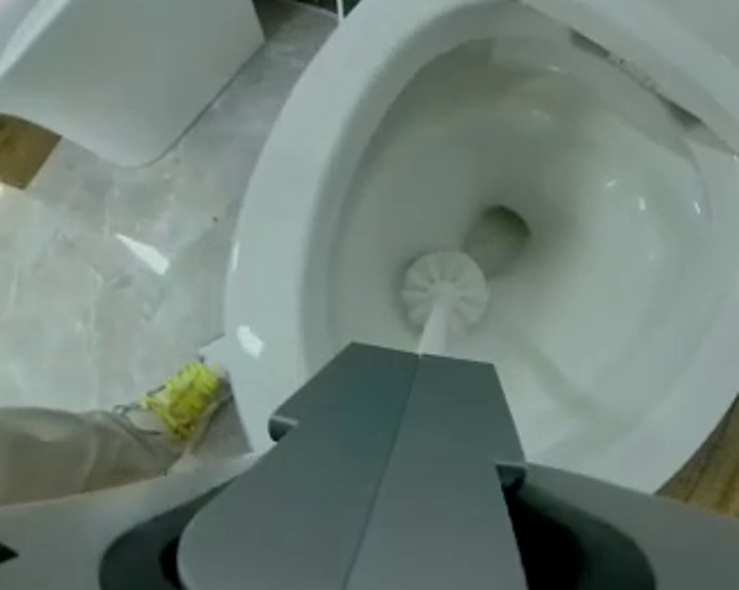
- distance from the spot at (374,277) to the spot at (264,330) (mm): 155
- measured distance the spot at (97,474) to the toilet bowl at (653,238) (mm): 640
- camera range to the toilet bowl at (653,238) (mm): 286
